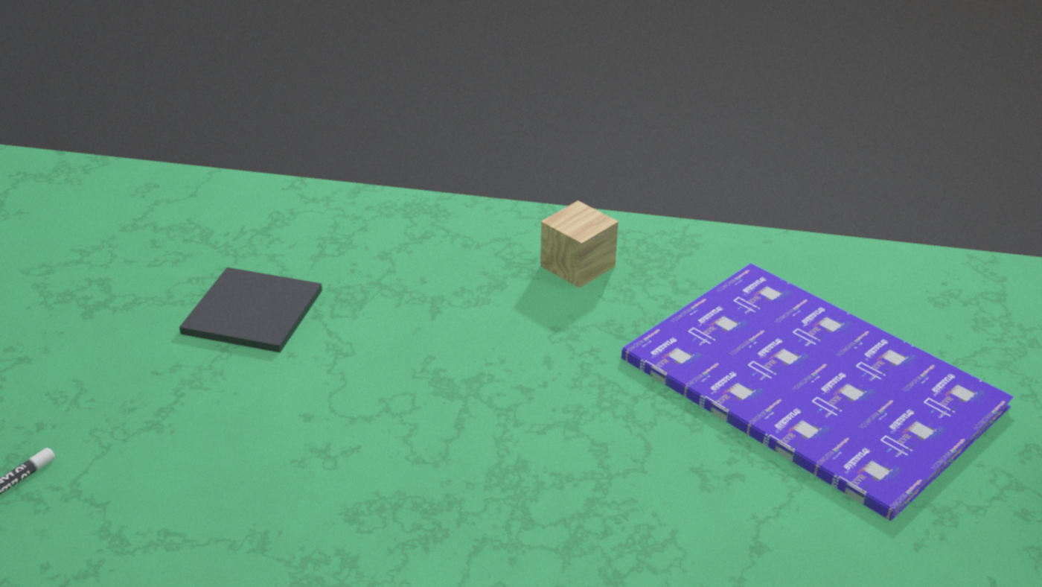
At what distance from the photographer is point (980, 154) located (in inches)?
94.52

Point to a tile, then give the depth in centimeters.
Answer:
(251,309), 90.1 centimeters

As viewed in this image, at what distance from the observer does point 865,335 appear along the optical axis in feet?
2.883

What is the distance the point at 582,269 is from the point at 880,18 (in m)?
2.201

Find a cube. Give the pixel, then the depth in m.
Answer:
(578,243), 0.915 m

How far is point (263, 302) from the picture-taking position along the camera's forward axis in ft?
2.977

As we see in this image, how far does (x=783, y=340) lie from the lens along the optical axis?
2.865 ft

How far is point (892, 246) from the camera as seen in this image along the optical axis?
0.985 meters

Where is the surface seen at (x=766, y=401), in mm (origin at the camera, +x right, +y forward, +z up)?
(159, 822, -70)

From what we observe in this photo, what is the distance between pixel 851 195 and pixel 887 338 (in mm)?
1457

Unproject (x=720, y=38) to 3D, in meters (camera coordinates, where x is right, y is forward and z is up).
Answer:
(0.440, 2.805, 0.564)

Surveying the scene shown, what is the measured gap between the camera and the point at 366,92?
2.582 metres

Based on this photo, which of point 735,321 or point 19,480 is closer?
point 19,480

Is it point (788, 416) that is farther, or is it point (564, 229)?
point (564, 229)

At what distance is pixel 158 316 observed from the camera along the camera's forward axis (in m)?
0.904

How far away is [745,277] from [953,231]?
54.49 inches

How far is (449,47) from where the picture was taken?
2.756 meters

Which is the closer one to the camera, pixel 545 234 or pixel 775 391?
pixel 775 391

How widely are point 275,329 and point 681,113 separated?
1753 millimetres
